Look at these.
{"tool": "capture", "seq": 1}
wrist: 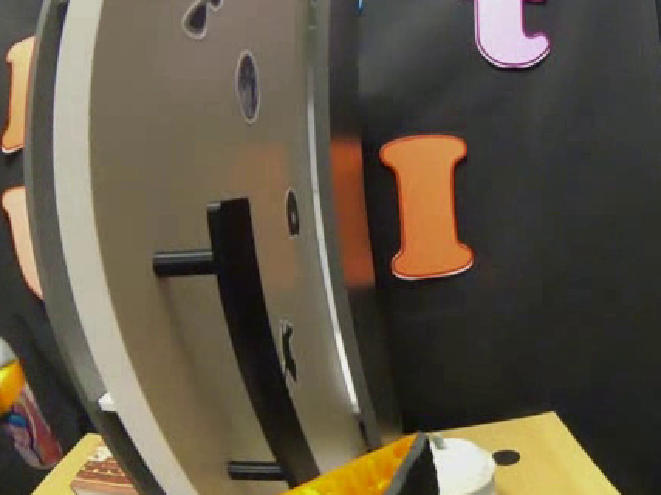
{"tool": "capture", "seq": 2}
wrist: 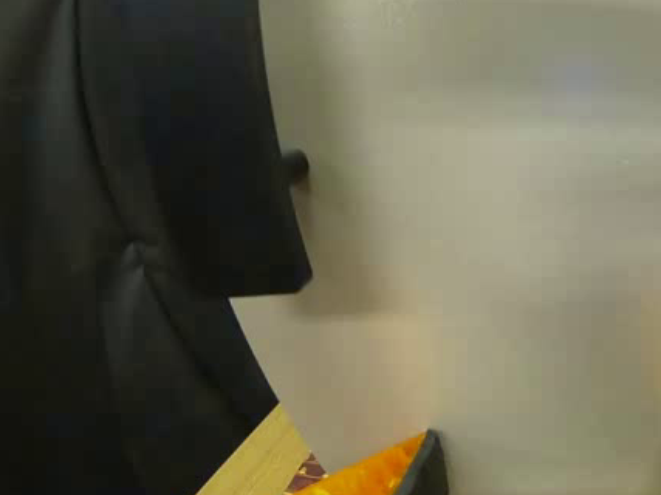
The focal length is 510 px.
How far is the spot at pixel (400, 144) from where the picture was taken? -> ~11.2 centimeters
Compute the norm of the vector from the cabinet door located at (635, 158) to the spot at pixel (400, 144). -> ~5.5 centimeters
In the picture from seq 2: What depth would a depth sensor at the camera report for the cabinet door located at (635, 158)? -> ~9.4 centimeters
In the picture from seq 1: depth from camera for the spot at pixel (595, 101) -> ~22.8 centimeters
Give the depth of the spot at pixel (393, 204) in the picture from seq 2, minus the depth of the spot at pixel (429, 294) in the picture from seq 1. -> -13.9 centimeters
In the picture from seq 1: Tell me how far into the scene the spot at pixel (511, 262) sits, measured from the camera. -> ~24.7 centimeters
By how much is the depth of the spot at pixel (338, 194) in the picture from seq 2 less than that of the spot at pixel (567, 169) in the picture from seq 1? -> 11.4 centimeters
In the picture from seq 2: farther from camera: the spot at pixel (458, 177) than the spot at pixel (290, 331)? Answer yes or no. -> no
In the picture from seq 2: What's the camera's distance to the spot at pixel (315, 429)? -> ~15.5 centimeters
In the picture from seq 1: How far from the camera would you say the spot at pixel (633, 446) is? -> ~25.3 centimeters
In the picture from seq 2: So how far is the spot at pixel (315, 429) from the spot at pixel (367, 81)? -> ~12.0 centimeters
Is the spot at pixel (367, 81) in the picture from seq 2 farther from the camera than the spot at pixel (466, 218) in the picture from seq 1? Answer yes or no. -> no
